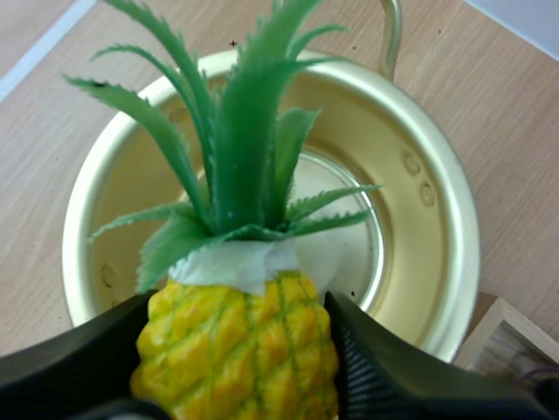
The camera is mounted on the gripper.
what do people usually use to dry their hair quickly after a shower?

A hair dryer.

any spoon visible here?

No, no spoon in view.

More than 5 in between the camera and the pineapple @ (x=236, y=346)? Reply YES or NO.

NO.

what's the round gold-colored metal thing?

It's a shallow metal pot with a wire-like handle.

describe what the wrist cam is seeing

A fake pineapple with green plastic leaves is held between dark gripper fingers at the bottom of the view. Behind it is a gold-colored metal pot on a wood-look surface. Part of a wooden object shows at the lower right.

